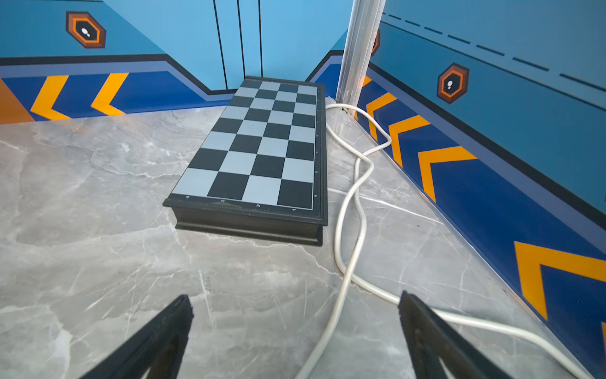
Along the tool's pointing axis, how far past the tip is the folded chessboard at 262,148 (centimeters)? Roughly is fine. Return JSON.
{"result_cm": 20}
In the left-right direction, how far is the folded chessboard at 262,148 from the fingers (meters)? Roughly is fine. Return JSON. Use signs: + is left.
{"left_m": 0.05}
